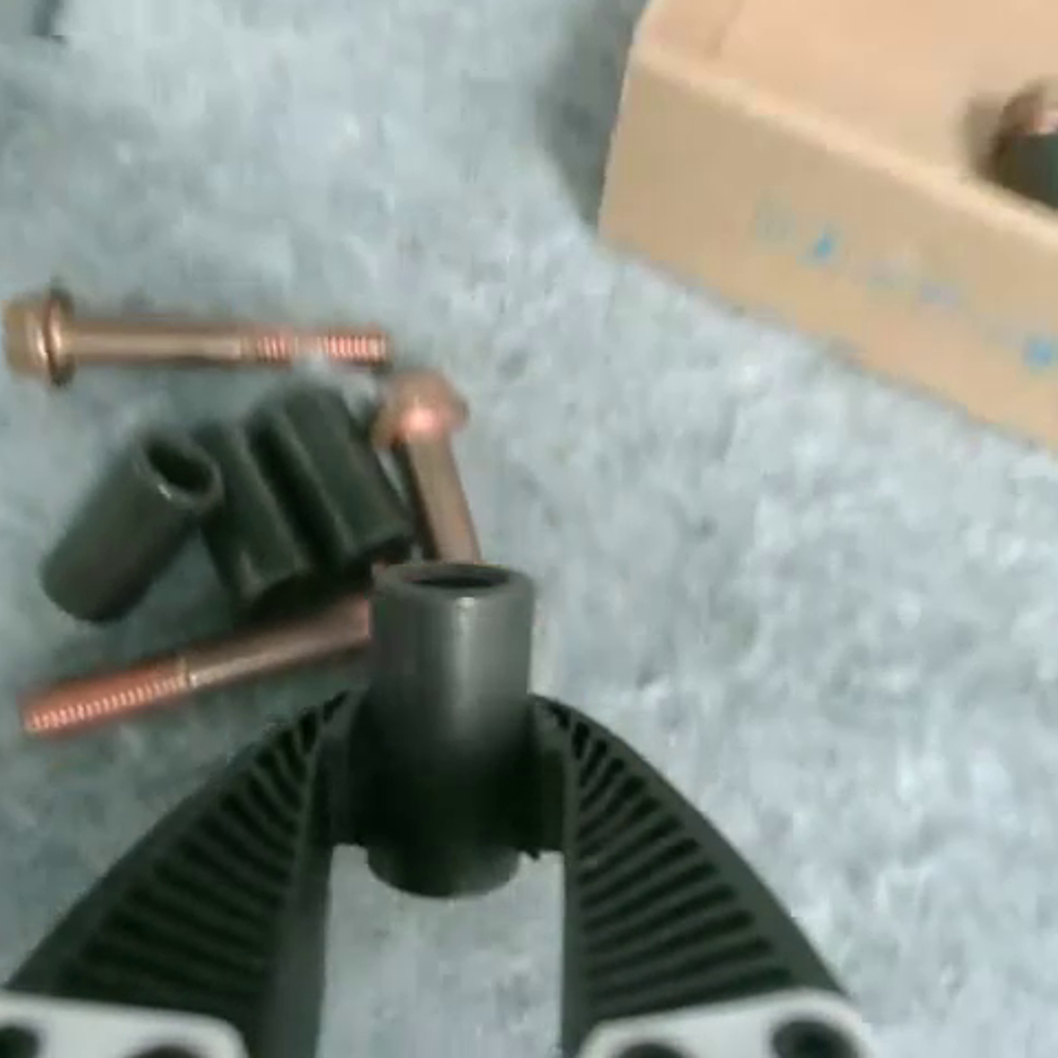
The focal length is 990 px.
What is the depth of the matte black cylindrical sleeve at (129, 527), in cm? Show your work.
Physical size ≈ 3.7 cm
Endpoints: (64, 610), (195, 445)
Size in pixels = √((195 − 64)² + (610 − 445)²) = 211 px
Distance = focal length × physical size / size in pixels = 990 × 3.7 / 211 = 17.4 cm
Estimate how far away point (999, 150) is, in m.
0.227
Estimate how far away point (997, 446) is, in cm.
20.6
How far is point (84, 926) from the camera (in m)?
0.082
